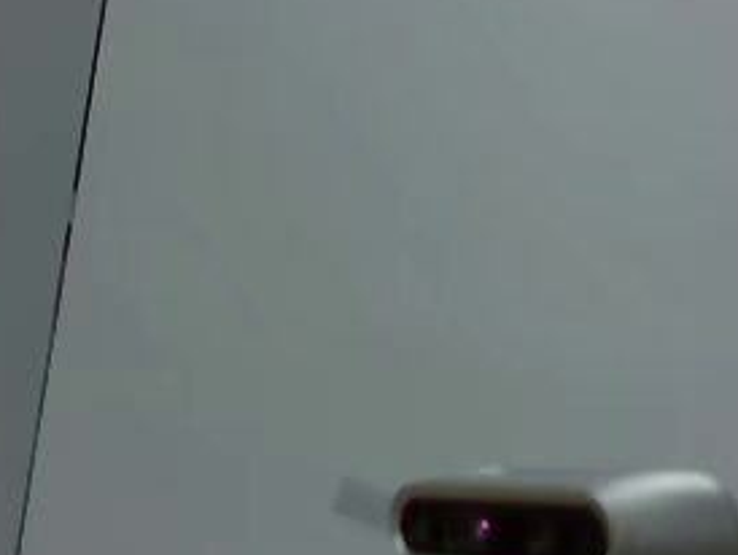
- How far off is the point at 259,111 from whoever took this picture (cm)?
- 97.1 cm
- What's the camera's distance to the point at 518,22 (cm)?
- 95.1 cm
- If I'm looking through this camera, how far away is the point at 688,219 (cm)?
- 91.3 cm
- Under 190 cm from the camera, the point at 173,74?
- yes
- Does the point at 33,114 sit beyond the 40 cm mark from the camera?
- yes
